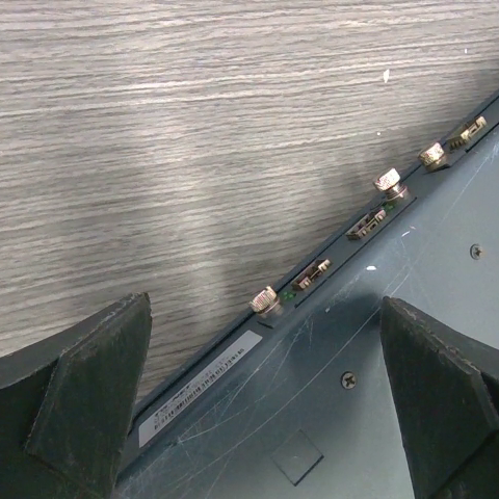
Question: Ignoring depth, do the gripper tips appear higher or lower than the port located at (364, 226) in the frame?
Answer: Lower.

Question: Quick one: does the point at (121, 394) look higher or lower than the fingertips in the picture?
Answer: Lower.

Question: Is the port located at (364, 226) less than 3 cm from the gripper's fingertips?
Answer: No.

